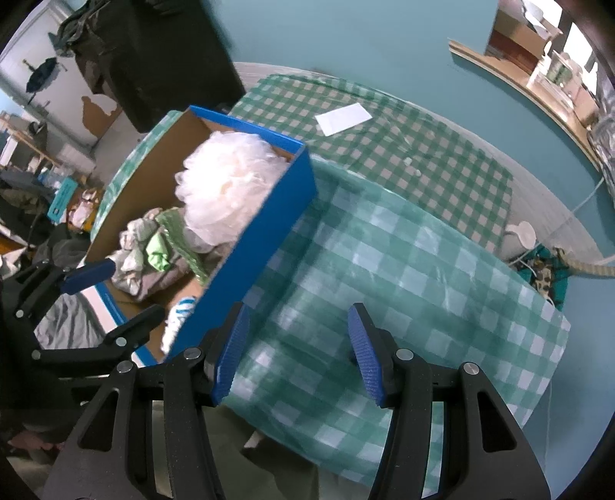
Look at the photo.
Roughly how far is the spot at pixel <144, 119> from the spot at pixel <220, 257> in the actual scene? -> Somewhere around 1.154 m.
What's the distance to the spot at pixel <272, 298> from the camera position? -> Somewhere near 0.308 m.
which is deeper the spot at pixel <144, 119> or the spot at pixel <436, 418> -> The spot at pixel <144, 119> is further away.
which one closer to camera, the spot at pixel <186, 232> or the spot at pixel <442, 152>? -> The spot at pixel <186, 232> is the nearer one.
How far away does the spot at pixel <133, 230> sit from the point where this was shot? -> 0.299 m or so.
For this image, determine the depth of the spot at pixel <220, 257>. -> It's about 0.289 m away.
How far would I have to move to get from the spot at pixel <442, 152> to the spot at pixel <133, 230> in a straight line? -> Roughly 0.891 m.
